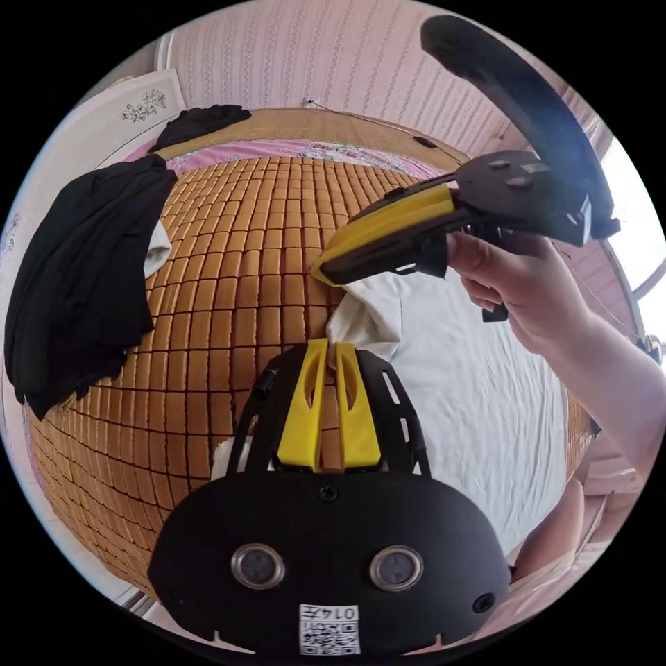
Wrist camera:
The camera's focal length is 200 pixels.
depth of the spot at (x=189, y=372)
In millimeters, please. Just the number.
148
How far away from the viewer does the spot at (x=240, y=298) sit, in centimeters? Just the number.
17.9
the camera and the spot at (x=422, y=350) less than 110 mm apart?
no
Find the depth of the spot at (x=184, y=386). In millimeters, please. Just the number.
143
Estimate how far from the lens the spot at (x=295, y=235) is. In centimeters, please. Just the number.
22.1
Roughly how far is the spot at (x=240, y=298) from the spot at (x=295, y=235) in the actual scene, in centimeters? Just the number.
10.8
